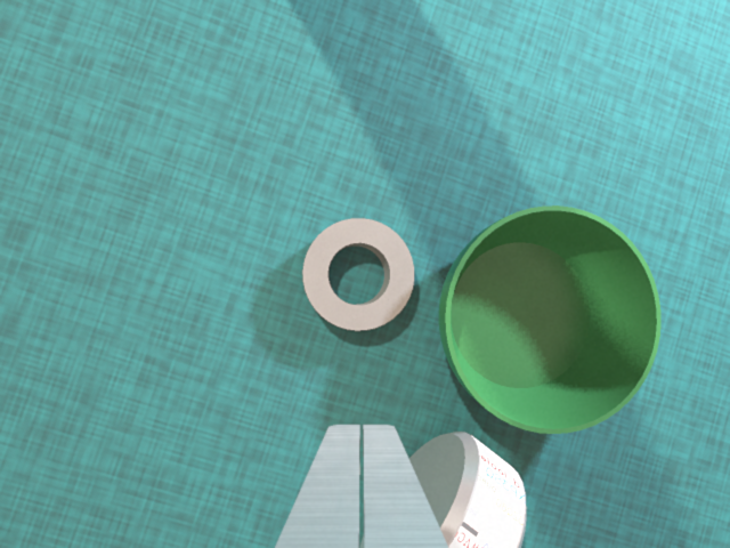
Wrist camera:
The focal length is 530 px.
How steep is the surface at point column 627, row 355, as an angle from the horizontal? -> 80 degrees
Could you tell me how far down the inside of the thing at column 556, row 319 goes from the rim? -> 4 cm
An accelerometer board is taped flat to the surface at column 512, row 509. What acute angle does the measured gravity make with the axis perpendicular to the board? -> 45 degrees
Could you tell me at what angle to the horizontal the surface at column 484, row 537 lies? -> 20 degrees
